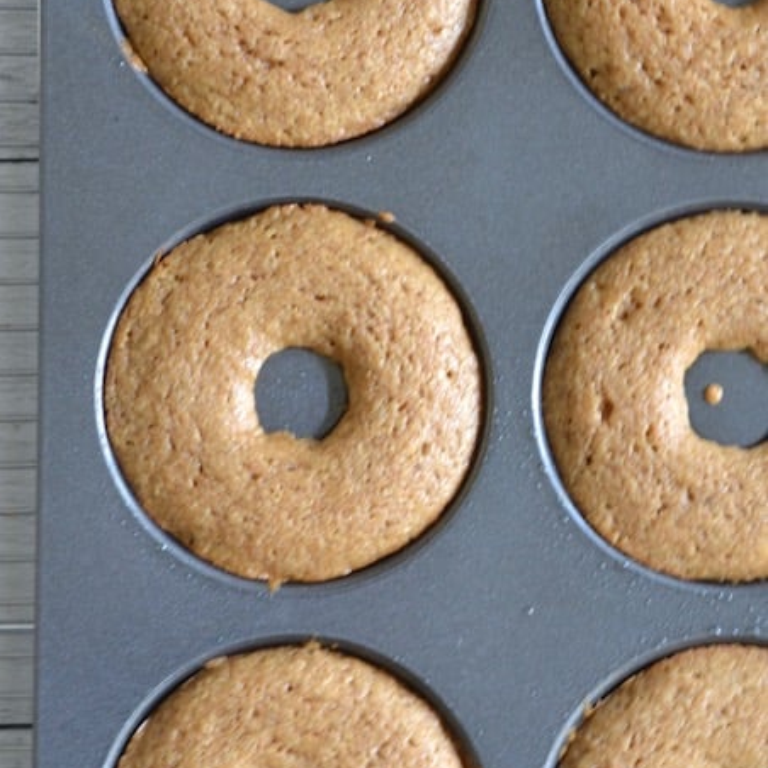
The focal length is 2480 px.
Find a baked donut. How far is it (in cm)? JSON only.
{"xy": [284, 469], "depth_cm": 53.0}
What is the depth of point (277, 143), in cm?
54.1
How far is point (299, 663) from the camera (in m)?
0.528
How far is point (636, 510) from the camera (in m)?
0.534
